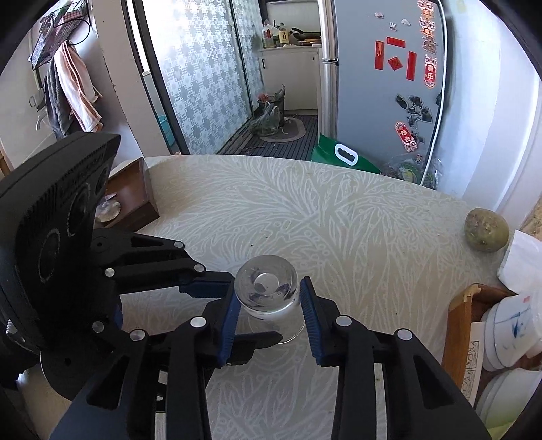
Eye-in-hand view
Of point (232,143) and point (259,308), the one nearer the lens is point (259,308).
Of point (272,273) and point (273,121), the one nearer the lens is point (272,273).
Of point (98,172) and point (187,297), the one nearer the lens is point (98,172).
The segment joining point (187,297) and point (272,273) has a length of 0.106m.
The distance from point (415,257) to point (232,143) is 1.423m.
